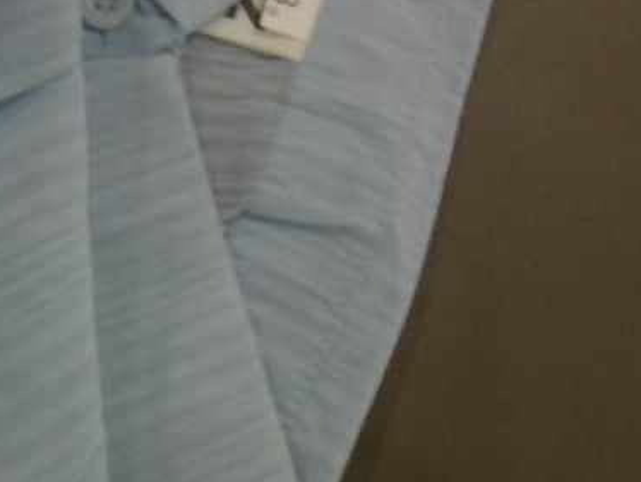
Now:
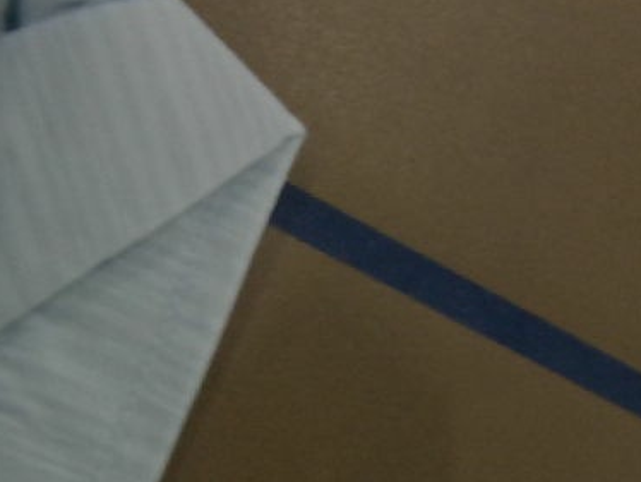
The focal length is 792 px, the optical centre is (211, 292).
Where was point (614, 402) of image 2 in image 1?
out of view
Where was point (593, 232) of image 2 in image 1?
out of view
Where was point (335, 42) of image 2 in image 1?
out of view
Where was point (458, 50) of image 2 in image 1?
out of view
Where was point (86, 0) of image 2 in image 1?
out of view
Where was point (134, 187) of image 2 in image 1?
out of view
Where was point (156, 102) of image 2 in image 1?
out of view
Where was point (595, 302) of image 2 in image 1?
out of view
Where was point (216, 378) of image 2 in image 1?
out of view
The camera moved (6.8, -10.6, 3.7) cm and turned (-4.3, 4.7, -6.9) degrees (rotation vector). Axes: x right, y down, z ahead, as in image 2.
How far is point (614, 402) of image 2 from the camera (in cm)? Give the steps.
Same point in image 1: out of view, so can't triangulate
Depth ~ 19.0 cm
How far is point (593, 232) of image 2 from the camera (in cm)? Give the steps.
Same point in image 1: out of view, so can't triangulate
Depth ~ 18.9 cm
